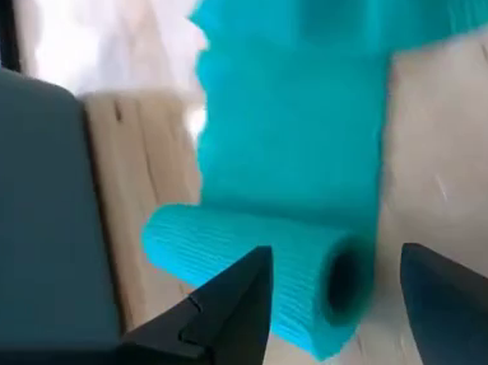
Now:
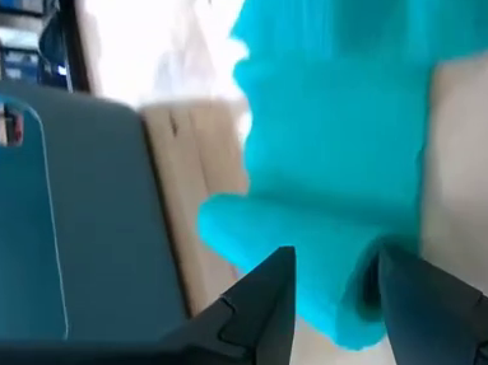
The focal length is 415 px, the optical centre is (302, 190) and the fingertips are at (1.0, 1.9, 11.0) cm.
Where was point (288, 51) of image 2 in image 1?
[250, 38]
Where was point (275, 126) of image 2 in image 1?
[233, 119]
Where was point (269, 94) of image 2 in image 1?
[228, 84]
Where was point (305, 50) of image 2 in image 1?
[267, 37]
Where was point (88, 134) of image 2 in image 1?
[21, 114]
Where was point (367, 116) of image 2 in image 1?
[321, 107]
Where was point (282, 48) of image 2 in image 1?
[244, 35]
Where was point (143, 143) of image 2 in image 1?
[83, 138]
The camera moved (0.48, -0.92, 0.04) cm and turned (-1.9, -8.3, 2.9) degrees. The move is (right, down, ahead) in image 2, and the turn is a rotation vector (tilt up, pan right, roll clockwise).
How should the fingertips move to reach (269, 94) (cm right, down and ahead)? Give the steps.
In image 1: (228, 84)
Lens distortion: small
Without the rotation = (228, 84) rotated by (1.9, 8.3, -2.9) degrees = (283, 73)
Disparity in y = 73 − 94 = -21 px
Pixels from centre = 73 − 190 = -117 px
Depth = (focal length × move down − pixels from centre × move ahead) ÷ disparity = (415 × (-0.92) − (-117) × 0.04) ÷ (-21) = (-381.8 − (-4.68)) ÷ (-21) = -377.12 ÷ (-21) = 18.0 cm
Right of the camera = (x − centre x) × depth ÷ focal length = (269 − 302) × 18.0 ÷ 415 = -1.4 cm
Down from the camera = (y − centre y) × depth ÷ focal length = (94 − 190) × 18.0 ÷ 415 = -4.2 cm
Offset = (right, down, depth) − fingertips = (-1.4, -4.2, 18.0) − (1.0, 1.9, 11.0) = (-2.4, -6.1, 7.0) cm
Between the fingers? no
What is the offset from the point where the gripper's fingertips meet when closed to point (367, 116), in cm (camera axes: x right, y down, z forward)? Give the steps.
In image 1: (321, 107)
Lens distortion: small
Without the rotation = (321, 107) rotated by (1.9, 8.3, -2.9) degrees = (378, 89)
Disparity in y = 89 − 116 = -27 px
Pixels from centre = 89 − 190 = -101 px
Depth = (focal length × move down − pixels from centre × move ahead) ÷ disparity = (415 × (-0.92) − (-101) × 0.04) ÷ (-27) = (-381.8 − (-4.04)) ÷ (-27) = -377.76 ÷ (-27) = 14.0 cm
Right of the camera = (x − centre x) × depth ÷ focal length = (367 − 302) × 14.0 ÷ 415 = 2.2 cm
Down from the camera = (y − centre y) × depth ÷ focal length = (116 − 190) × 14.0 ÷ 415 = -2.5 cm
Offset = (right, down, depth) − fingertips = (2.2, -2.5, 14.0) − (1.0, 1.9, 11.0) = (1.2, -4.4, 3.0) cm
Between the fingers? no
